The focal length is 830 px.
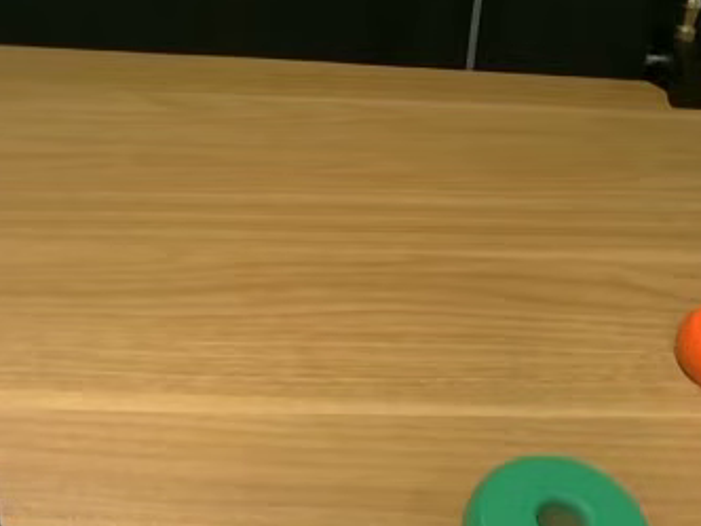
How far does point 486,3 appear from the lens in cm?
68.0

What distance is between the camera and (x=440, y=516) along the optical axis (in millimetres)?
276

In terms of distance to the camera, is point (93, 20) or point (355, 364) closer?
point (355, 364)

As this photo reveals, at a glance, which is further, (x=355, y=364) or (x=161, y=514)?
(x=355, y=364)

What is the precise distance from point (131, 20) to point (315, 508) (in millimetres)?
528

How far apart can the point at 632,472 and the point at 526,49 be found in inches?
19.19

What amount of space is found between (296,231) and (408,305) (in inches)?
3.02

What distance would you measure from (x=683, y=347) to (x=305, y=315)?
158mm

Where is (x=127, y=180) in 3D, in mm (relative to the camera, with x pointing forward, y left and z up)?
(443, 118, 44)

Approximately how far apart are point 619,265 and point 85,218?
264 mm

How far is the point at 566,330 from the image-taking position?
0.36 metres

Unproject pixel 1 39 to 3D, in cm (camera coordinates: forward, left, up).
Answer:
(69.4, 29.5, 19.0)

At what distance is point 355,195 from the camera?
1.458ft

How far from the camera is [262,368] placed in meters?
0.33

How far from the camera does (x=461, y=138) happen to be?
510 mm

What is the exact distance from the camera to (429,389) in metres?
0.32

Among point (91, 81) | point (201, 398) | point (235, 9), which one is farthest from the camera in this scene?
point (235, 9)

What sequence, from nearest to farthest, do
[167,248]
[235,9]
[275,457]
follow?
1. [275,457]
2. [167,248]
3. [235,9]

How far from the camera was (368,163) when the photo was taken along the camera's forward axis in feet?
1.56

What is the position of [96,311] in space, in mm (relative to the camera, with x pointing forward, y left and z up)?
(352, 106, -20)

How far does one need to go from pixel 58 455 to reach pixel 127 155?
221 mm

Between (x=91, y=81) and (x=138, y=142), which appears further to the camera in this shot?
(x=91, y=81)

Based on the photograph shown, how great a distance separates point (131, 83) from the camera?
1.805 ft
